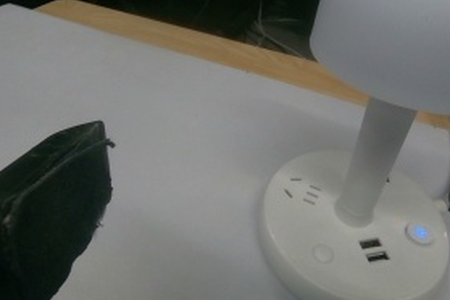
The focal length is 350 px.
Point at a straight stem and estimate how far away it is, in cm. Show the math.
Position in the image: (376, 160)
Edge pixels: (352, 158), (390, 170)
Apparent span = √((390 - 352)² + (170 - 158)²) = 40 px
Real span ≈ 2.1 cm
Depth = focal length × real span / apparent span = 350 × 2.1 / 40 = 18.4 cm
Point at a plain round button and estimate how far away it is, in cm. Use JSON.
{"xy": [321, 254], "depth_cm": 20.1}
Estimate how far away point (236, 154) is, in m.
0.302
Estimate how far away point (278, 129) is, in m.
0.330
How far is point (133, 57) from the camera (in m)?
0.420
